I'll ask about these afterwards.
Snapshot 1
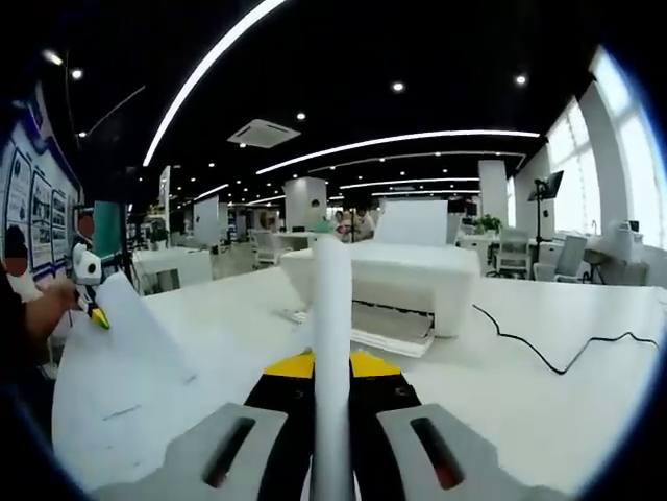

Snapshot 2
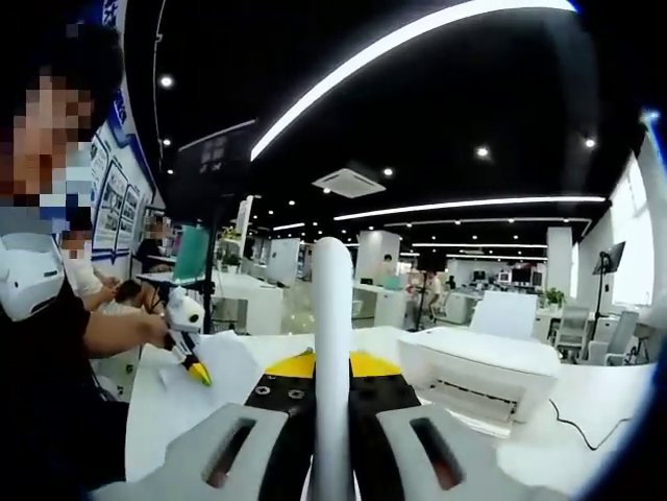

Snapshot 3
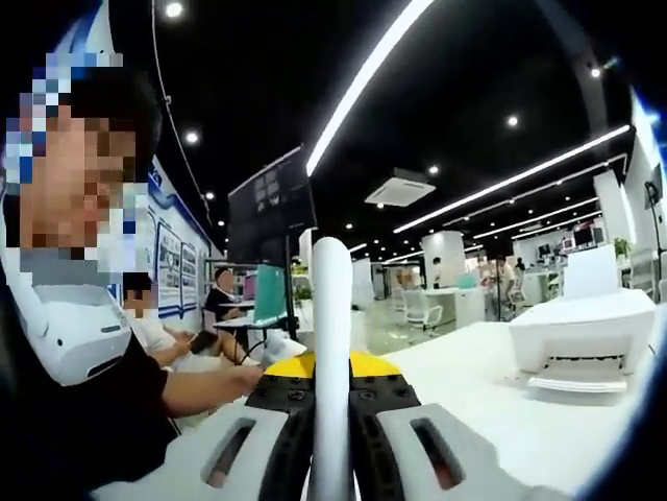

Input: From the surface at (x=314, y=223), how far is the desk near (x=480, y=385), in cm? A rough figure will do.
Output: 75
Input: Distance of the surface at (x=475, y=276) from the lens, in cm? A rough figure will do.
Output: 370
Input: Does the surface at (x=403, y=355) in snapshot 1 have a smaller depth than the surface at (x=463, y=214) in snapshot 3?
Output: Yes.
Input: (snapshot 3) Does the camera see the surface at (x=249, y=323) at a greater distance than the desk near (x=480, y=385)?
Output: Yes.
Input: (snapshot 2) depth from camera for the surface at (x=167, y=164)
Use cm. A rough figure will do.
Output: 361
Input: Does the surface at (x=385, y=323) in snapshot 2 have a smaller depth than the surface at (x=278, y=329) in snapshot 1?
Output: No.
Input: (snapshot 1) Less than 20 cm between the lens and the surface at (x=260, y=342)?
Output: No.
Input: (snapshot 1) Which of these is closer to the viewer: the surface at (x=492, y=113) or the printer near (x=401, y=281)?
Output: printer near (x=401, y=281)
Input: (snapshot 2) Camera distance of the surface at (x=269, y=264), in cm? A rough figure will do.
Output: 325
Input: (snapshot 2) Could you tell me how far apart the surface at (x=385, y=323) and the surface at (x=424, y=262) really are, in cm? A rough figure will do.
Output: 138
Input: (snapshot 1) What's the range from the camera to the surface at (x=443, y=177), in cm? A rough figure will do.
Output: 506
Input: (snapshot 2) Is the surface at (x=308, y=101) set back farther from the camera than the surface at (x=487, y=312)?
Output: Yes.
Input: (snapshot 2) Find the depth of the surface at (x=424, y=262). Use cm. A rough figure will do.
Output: 394
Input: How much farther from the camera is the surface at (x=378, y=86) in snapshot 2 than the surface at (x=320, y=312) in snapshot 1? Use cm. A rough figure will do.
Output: 170
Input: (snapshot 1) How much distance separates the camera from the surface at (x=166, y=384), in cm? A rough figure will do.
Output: 21
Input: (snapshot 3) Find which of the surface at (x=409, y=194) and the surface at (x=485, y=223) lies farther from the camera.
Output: surface at (x=485, y=223)
